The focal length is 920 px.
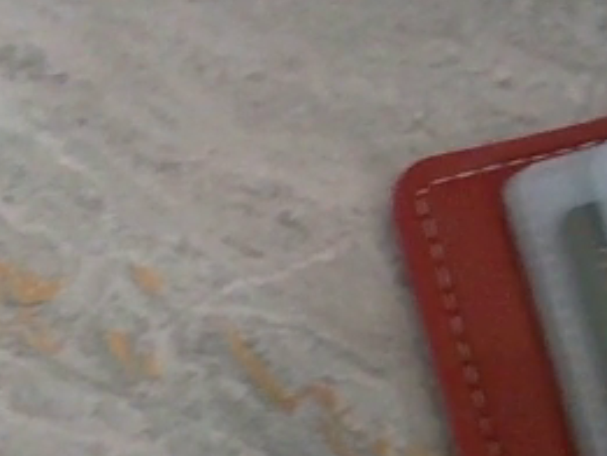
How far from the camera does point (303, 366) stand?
0.363 feet

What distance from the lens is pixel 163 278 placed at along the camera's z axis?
0.112m

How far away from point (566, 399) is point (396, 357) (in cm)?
2.1

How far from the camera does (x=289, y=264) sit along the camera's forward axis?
11.3 cm

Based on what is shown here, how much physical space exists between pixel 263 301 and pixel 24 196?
3.3 centimetres

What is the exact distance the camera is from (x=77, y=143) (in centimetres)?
11.6

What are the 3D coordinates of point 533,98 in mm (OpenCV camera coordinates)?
(28, -16, 119)

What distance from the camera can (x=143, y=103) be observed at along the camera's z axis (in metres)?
0.117

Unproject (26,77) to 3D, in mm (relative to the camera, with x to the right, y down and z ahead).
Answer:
(-36, -19, 117)

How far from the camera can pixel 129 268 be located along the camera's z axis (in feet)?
0.369

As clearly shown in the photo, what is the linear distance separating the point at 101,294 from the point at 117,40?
0.108 feet

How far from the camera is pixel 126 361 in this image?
0.361ft

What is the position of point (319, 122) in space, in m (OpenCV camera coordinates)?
(0.002, -0.013, 0.117)

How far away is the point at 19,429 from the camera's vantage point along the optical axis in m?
0.108

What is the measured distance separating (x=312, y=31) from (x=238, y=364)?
0.043m

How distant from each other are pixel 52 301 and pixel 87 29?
0.117ft

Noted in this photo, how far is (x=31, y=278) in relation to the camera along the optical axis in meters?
0.112

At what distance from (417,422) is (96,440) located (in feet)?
0.128
